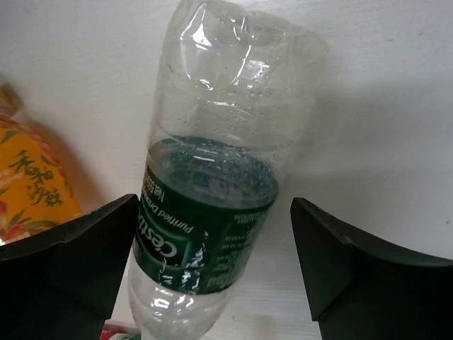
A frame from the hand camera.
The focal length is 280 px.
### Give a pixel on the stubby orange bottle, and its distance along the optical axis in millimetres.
column 28, row 184, 151 mm

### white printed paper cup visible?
No.

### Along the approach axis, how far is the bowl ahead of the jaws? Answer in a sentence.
I'd need a view that shows the bowl, and this one doesn't.

